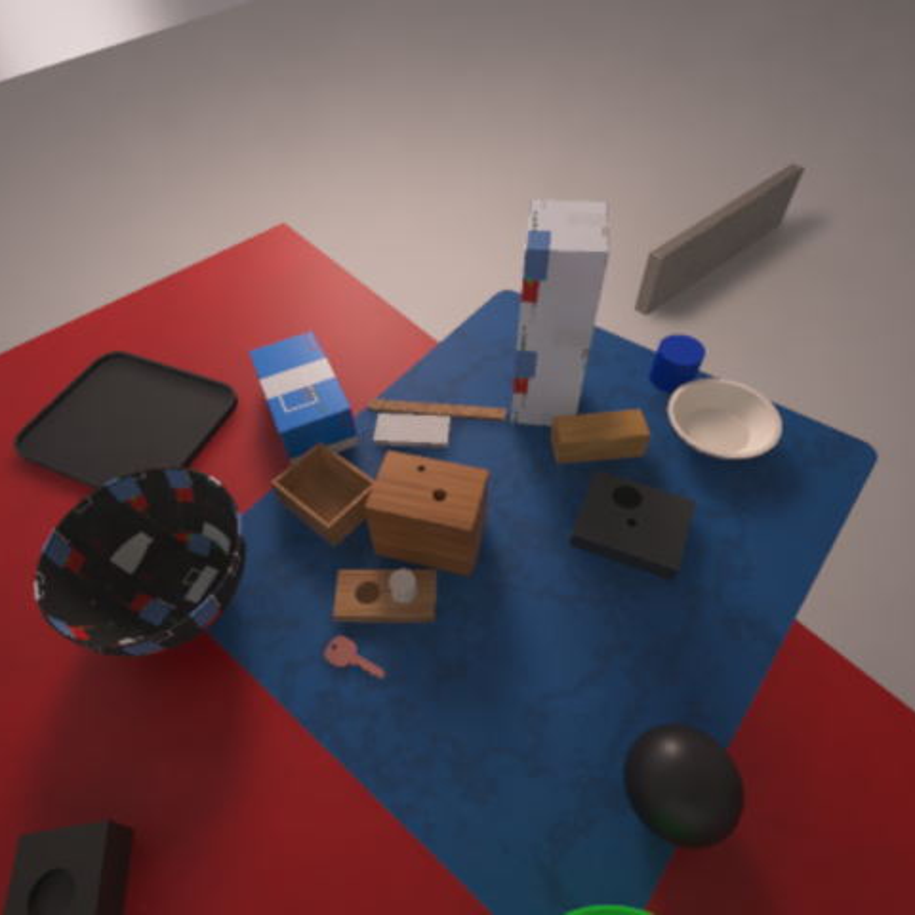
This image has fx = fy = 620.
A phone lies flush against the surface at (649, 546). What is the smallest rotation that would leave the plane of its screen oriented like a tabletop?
0°
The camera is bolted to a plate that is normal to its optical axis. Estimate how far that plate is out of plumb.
52°
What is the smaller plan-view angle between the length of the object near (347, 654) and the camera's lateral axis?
28°
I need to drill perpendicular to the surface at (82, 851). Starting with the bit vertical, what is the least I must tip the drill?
0°
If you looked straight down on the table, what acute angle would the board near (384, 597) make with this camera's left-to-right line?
1°
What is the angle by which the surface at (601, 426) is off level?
0°
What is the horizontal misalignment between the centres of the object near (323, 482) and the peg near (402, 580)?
11.7 cm
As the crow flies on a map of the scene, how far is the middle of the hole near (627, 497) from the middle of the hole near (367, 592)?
22.9 cm
